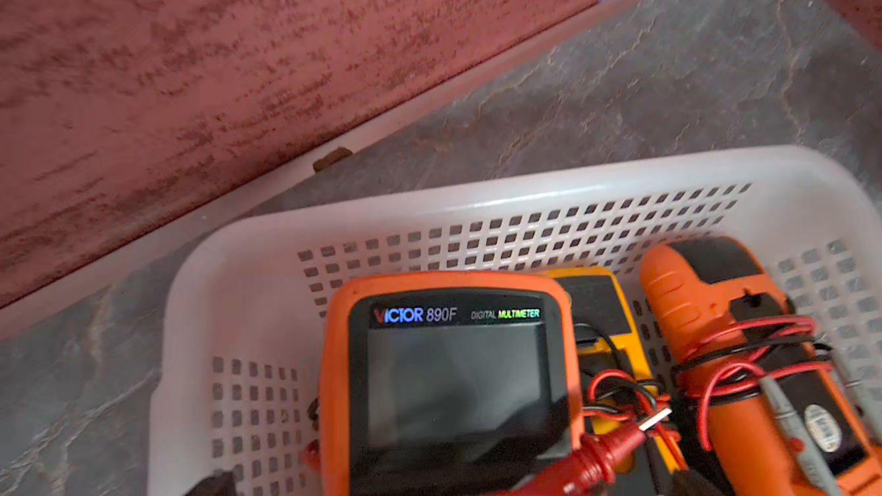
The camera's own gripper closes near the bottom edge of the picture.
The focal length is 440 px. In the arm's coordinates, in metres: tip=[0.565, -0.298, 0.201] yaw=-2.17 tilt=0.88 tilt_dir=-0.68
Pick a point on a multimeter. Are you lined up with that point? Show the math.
Multimeter: pixel (450, 374)
Spot straight below the gripper: (437, 484)
Error right in the image: about 0.004 m
Error up in the image: about 0.028 m
Image right, in the arm's axes = (cos(yaw), sin(yaw)) = (cos(-2.17), sin(-2.17)) = (-0.564, -0.826)
Image up, in the arm's axes = (-sin(yaw), cos(yaw)) = (0.826, -0.564)
Move = error right * image right + error up * image up = 0.004 * (-0.564, -0.826) + 0.028 * (0.826, -0.564) = (0.021, -0.019) m
Goal = tip + move = (0.565, -0.298) + (0.021, -0.019) = (0.586, -0.317) m
Distance to move = sqrt(0.021^2 + (-0.019)^2) = 0.028 m
Lined up (within 0.02 m)? 0.028 >= 0.02, so no
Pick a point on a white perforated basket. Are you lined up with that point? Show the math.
White perforated basket: pixel (257, 281)
Spot straight below the gripper: (437, 484)
Error right in the image: about -0.077 m
Error up in the image: about 0.074 m
Image right, in the arm's axes = (cos(yaw), sin(yaw)) = (cos(-2.17), sin(-2.17)) = (-0.564, -0.826)
Image up, in the arm's axes = (-sin(yaw), cos(yaw)) = (0.826, -0.564)
Move = error right * image right + error up * image up = -0.077 * (-0.564, -0.826) + 0.074 * (0.826, -0.564) = (0.105, 0.022) m
Goal = tip + move = (0.565, -0.298) + (0.105, 0.022) = (0.670, -0.276) m
Distance to move = sqrt(0.105^2 + 0.022^2) = 0.107 m
Lined up (within 0.02 m)? 0.107 >= 0.02, so no
